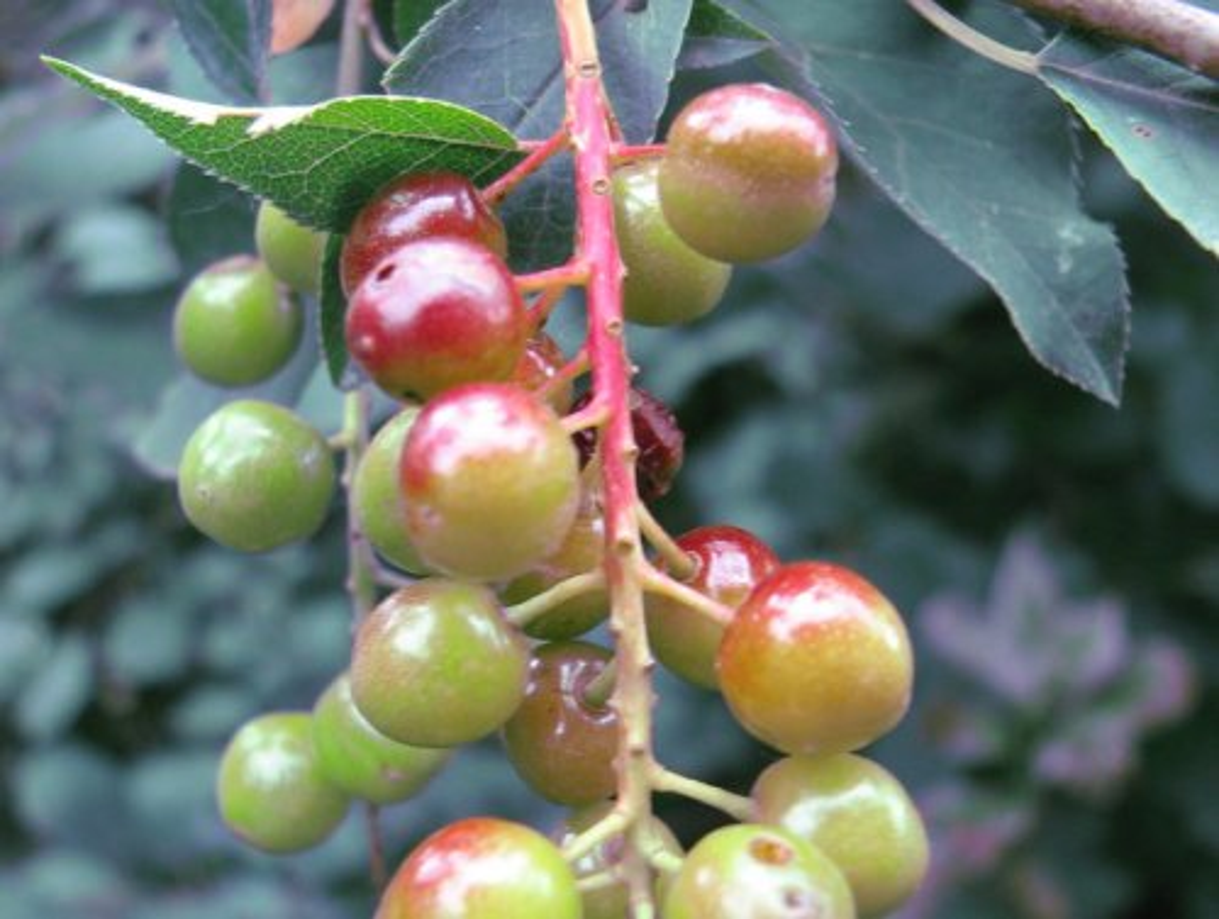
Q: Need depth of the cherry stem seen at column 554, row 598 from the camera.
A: 11.8 cm
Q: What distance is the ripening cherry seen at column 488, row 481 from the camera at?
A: 11.0 cm
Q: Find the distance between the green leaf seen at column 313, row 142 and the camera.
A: 12.6 cm
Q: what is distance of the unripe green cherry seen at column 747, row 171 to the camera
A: 12.0 cm
